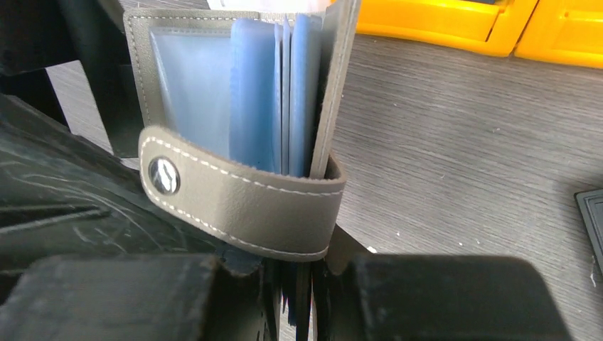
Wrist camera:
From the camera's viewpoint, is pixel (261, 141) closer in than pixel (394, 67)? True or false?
True
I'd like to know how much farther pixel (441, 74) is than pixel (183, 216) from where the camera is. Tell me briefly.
About 6.0 in.
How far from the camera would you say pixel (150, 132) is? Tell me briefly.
Close to 2.9 in.
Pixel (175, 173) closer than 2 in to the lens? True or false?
False
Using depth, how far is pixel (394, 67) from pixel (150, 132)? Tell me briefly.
It's about 8.4 in.
